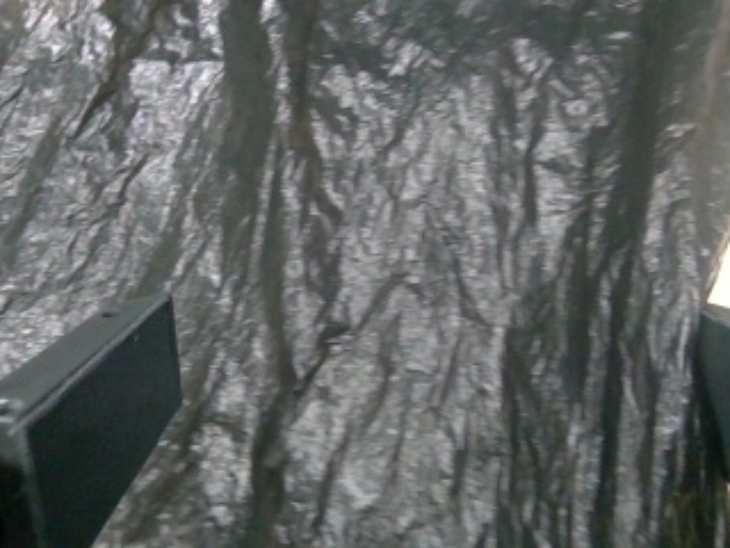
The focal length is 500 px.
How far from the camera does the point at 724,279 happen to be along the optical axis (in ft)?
0.289

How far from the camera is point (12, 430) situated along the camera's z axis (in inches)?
2.09

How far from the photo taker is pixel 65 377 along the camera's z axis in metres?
0.062

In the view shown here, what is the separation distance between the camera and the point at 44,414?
5.6 centimetres

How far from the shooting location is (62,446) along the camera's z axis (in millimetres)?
60

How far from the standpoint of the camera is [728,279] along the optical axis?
88 mm

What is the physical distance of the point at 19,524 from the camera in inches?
2.18
